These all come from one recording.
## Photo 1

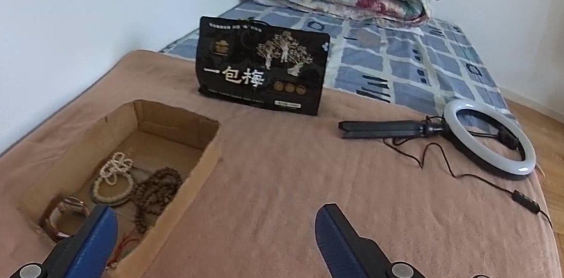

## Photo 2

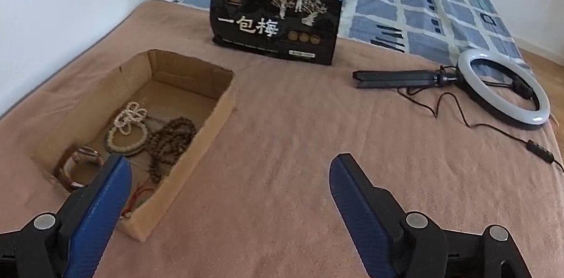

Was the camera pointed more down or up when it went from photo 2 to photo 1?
Up
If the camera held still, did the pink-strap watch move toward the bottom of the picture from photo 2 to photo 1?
Yes
